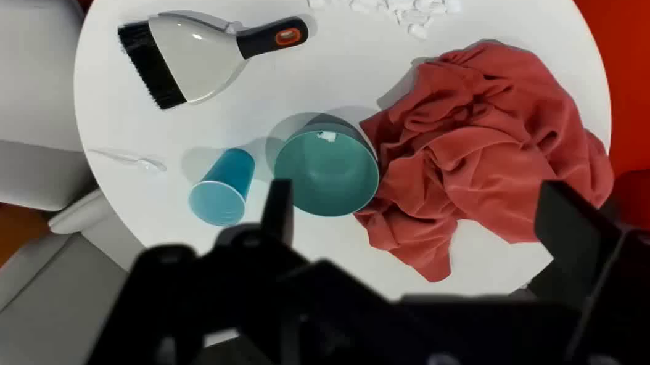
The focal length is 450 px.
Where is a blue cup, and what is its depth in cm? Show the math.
Location: (226, 184)
Opposite edges: (212, 224), (229, 149)
Span in the image = √((229 − 212)² + (224 − 149)²) = 77 px
Physical span ≈ 12.9 cm
Distance = focal length × physical span ÷ span in the image = 450 × 12.9 ÷ 77 = 75.4 cm
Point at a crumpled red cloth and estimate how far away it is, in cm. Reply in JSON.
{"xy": [478, 137], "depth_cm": 62.9}
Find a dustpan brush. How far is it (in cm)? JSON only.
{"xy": [201, 55], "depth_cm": 67.3}
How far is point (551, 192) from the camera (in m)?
0.15
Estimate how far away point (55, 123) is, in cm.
112.0
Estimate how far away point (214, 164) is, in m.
0.82
